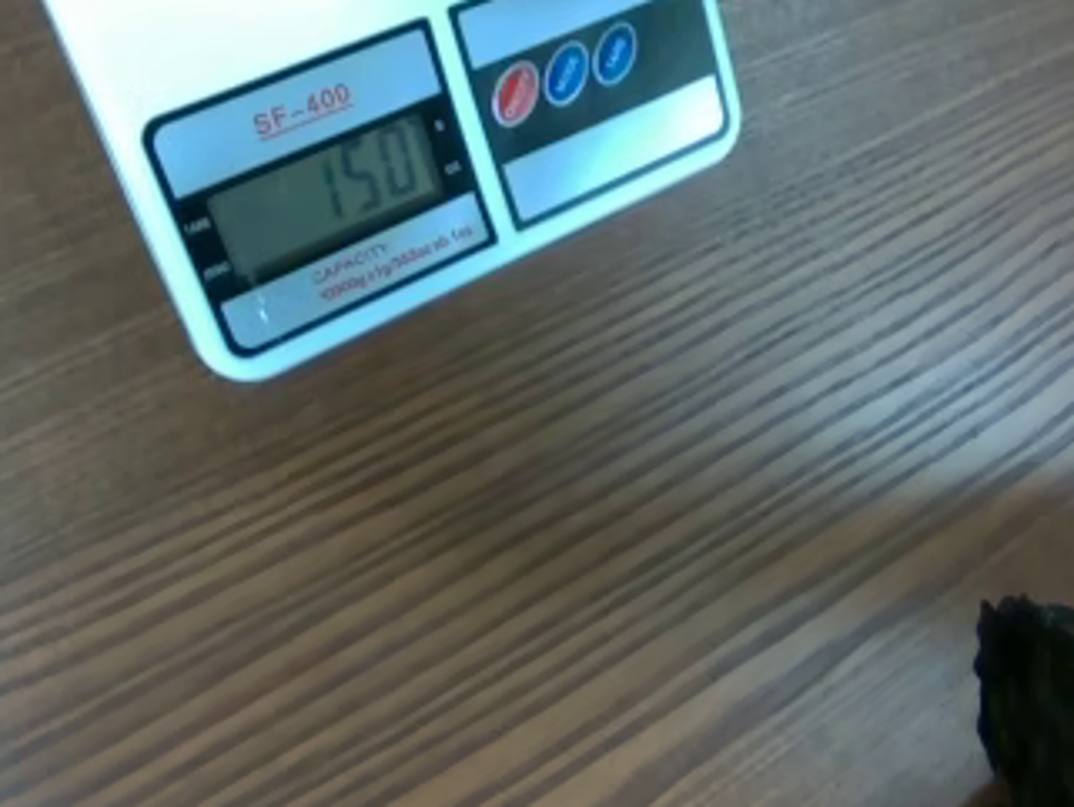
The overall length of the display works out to 2.0 inches.
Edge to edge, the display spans 0.8 inches.
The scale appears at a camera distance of 9.6 inches.
